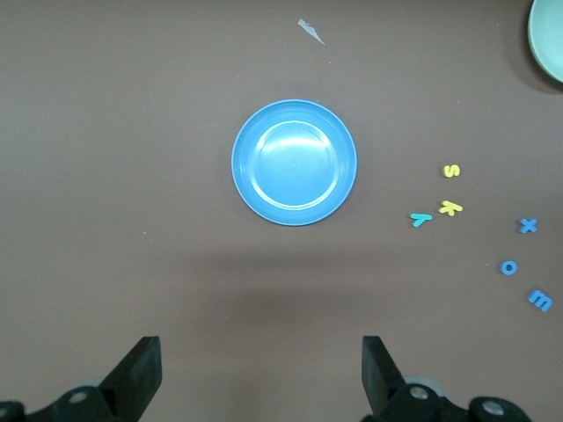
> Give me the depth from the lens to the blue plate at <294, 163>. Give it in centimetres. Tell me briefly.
Approximately 55 cm.
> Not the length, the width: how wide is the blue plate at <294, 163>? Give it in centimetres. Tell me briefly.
20 cm, roughly.
